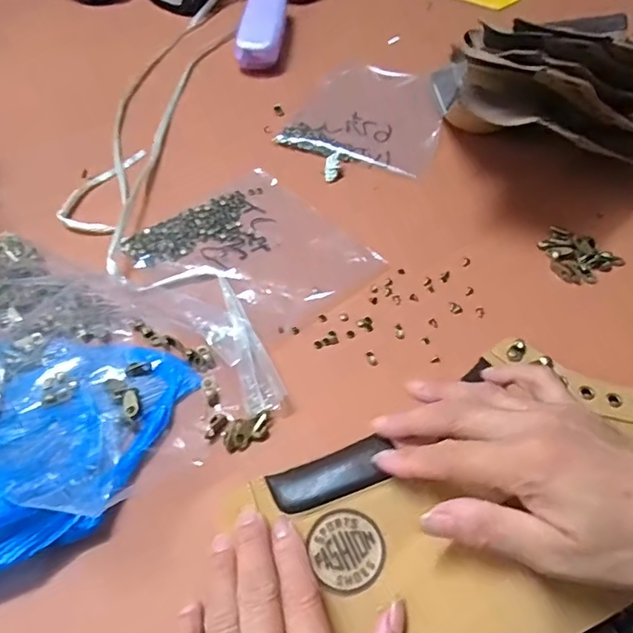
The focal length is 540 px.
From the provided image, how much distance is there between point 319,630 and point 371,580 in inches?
1.68

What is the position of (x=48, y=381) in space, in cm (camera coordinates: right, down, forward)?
(-16.8, 4.0, 34.1)

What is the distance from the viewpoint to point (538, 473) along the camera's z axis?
0.230 meters

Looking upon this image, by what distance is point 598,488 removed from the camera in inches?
8.86

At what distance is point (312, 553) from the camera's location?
0.275 m

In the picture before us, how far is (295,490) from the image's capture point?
0.293m

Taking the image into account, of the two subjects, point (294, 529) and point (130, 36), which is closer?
point (294, 529)

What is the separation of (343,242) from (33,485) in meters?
0.262

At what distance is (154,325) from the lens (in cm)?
36.7

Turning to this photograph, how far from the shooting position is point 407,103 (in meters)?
0.527

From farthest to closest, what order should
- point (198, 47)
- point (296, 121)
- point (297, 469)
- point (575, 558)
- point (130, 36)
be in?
point (130, 36) → point (198, 47) → point (296, 121) → point (297, 469) → point (575, 558)

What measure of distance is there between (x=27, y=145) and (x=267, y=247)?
0.512 meters

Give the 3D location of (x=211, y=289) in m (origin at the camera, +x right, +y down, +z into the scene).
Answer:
(-0.074, -0.019, 0.384)

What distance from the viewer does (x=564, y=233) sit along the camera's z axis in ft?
1.357

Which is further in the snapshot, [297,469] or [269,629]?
[297,469]

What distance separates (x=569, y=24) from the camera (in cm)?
53.5

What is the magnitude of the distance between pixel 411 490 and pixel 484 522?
5.9 cm

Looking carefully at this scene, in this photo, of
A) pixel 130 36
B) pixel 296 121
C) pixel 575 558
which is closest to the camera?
pixel 575 558

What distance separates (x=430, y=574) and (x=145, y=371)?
0.666 feet

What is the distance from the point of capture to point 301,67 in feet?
1.891

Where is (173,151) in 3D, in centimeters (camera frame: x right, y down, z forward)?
(-12.7, -14.6, 48.2)

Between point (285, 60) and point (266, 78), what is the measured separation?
0.040 meters

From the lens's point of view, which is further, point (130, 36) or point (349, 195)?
point (130, 36)
